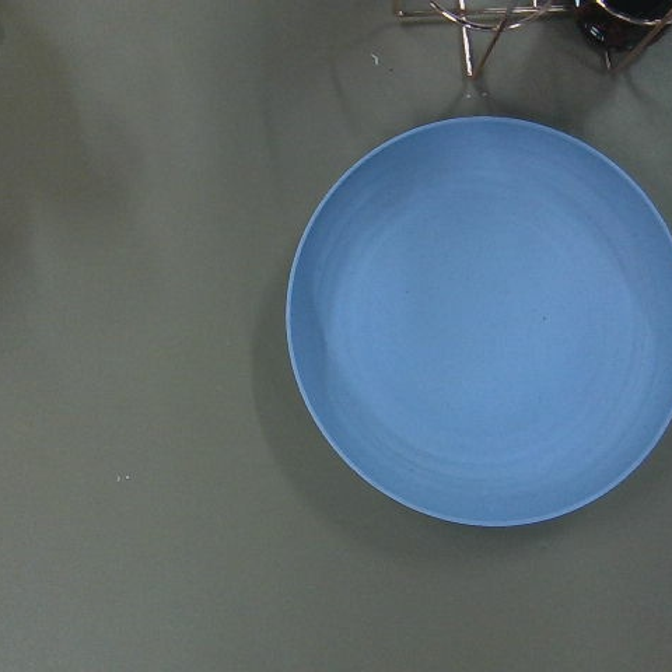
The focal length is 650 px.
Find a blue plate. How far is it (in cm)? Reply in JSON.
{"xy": [492, 308], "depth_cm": 38.2}
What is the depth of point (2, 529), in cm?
35.5
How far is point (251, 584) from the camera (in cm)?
36.0
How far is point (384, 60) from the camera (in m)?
0.39
